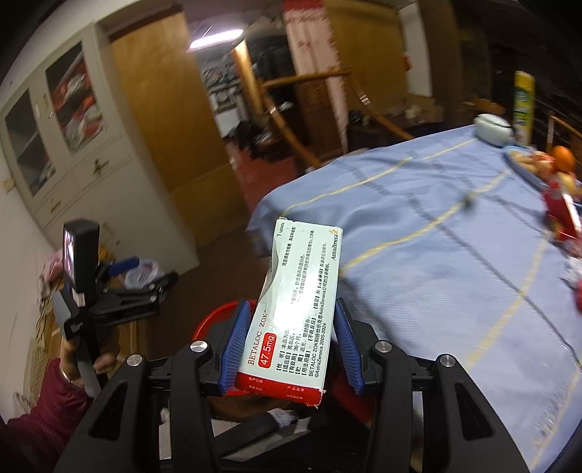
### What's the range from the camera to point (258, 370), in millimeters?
91 millimeters

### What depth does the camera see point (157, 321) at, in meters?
1.159 meters

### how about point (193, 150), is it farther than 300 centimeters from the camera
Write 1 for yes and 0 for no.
0

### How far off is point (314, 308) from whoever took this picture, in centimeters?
11.0 centimeters

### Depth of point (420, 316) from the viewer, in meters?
0.175 meters

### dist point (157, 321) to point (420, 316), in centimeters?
142.7 centimeters

